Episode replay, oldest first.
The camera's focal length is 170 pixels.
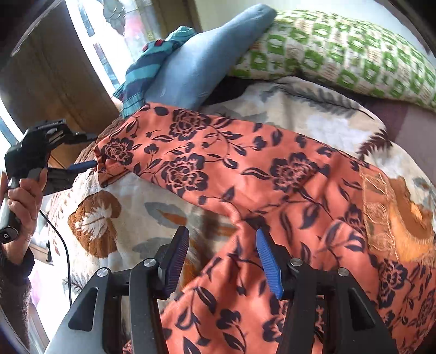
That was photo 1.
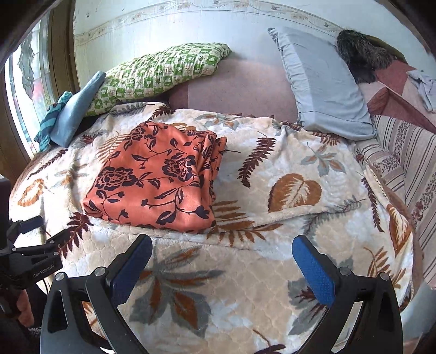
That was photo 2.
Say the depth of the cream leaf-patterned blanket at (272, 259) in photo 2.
23.9 cm.
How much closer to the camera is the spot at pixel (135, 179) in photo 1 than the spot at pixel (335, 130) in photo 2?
22.9 cm.
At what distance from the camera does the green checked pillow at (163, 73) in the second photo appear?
47.8 cm.
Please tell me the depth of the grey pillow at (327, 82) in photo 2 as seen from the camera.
43.6 cm.
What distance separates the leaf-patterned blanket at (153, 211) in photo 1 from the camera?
20.1 cm.
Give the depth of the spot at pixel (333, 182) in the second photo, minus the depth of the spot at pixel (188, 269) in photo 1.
22.5 cm.
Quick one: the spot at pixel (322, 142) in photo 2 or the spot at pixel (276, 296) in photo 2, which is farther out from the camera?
The spot at pixel (322, 142) in photo 2.
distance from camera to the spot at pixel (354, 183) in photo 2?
38.4 cm.
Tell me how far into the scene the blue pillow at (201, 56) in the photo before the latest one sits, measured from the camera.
23.3 cm.
